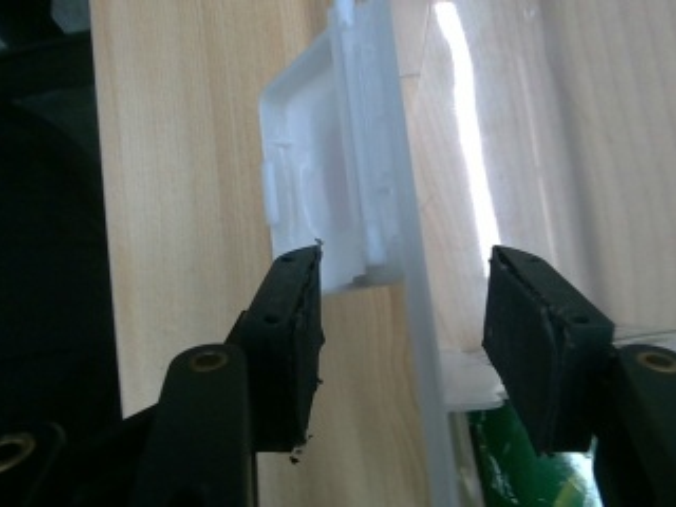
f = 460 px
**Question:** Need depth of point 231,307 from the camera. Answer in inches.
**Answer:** 7.7 inches

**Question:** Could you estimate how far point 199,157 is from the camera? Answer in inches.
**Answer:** 8.0 inches

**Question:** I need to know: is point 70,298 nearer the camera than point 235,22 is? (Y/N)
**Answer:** N

